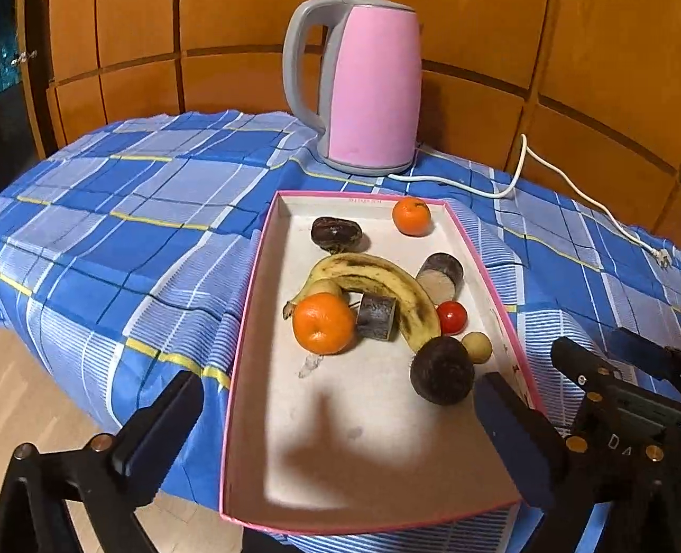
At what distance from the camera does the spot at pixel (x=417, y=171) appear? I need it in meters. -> ~0.448 m
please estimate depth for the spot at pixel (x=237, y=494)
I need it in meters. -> ~0.136 m
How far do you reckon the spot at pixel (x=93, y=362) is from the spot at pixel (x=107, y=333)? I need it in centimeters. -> ~2.8 cm
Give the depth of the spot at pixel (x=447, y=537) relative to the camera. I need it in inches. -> ~5.5 in
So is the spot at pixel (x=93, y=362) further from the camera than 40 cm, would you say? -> no
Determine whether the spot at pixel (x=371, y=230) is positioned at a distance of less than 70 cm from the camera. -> yes
